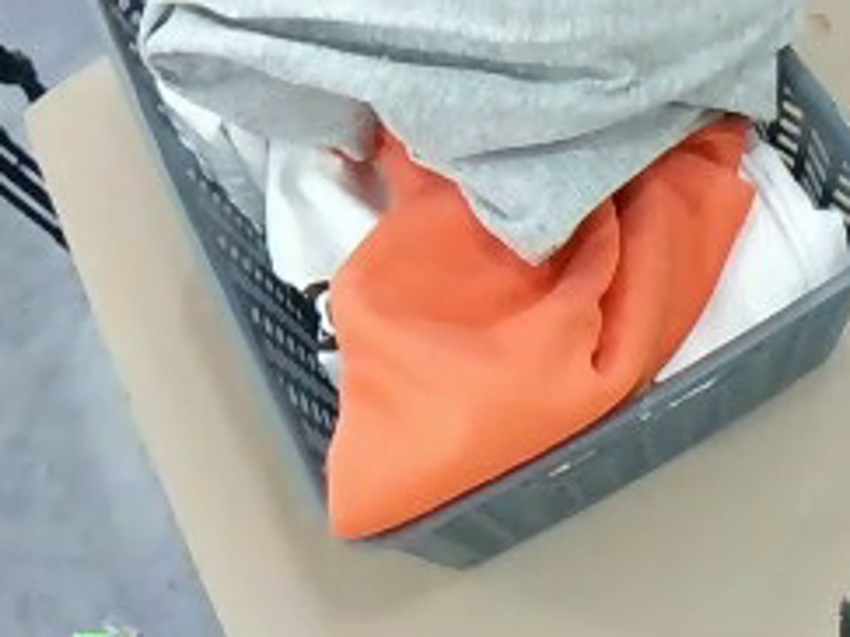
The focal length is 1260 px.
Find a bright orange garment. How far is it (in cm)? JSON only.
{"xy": [484, 358], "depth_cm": 38.7}
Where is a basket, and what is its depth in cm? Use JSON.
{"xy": [813, 134], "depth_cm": 43.9}
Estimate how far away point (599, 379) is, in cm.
38.7
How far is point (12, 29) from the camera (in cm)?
182.4
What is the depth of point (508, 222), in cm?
40.2
